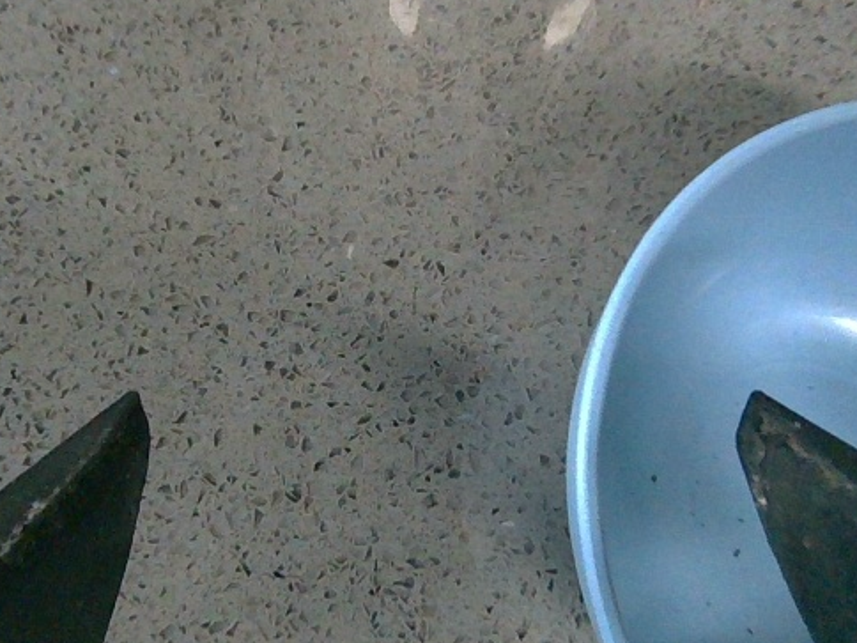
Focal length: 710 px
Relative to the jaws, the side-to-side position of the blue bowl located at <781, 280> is 8.2 centimeters right.
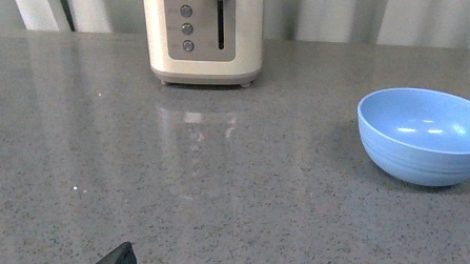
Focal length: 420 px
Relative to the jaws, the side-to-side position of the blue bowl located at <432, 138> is 16.2 centimeters right.
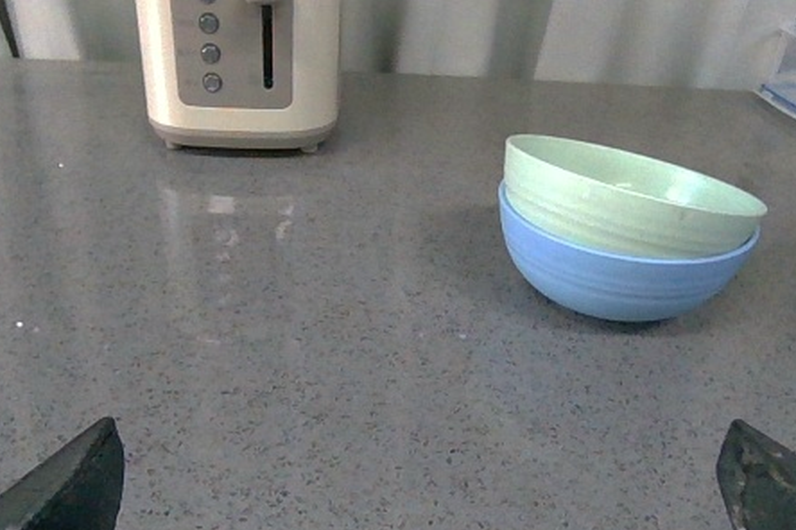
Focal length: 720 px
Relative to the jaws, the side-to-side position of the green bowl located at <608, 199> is 11.3 centimeters right.
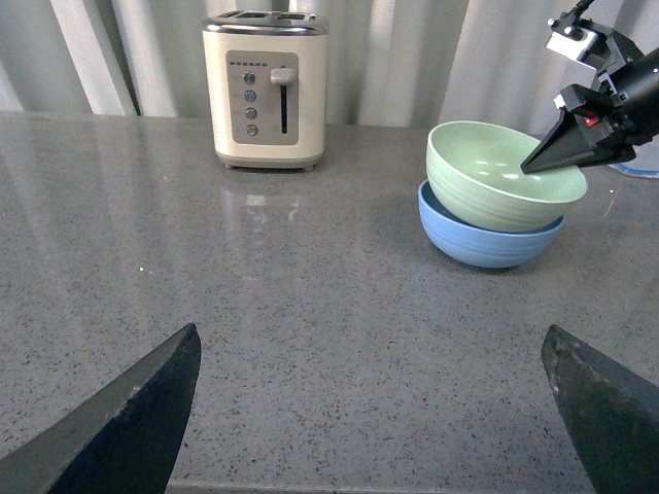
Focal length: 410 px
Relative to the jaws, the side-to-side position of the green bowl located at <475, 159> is 14.3 centimeters right.
